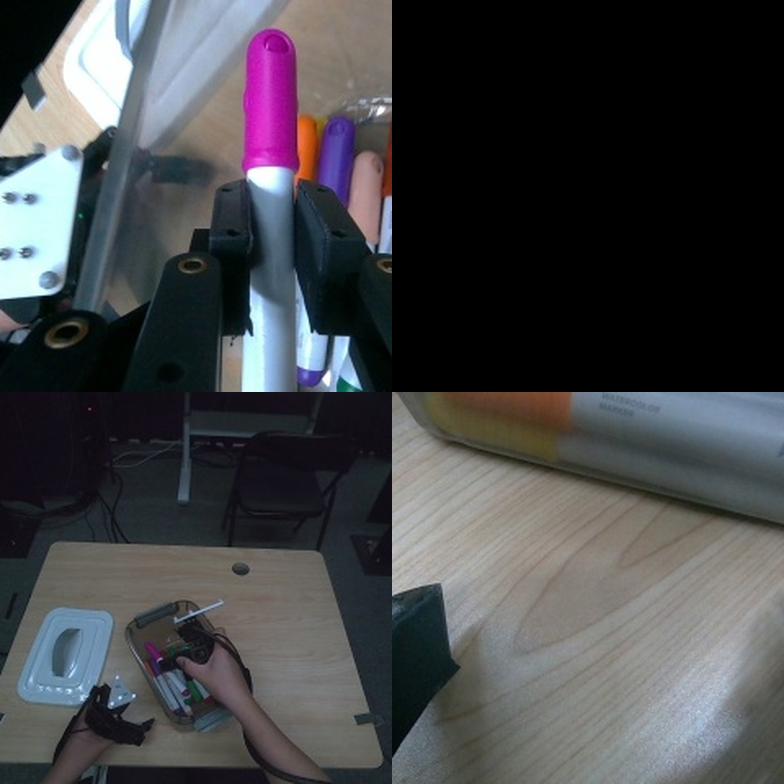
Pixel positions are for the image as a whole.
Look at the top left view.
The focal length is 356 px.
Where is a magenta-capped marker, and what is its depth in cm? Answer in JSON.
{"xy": [270, 105], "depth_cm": 10.0}
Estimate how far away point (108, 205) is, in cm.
11.2
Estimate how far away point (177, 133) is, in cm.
27.1
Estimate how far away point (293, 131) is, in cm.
10.2
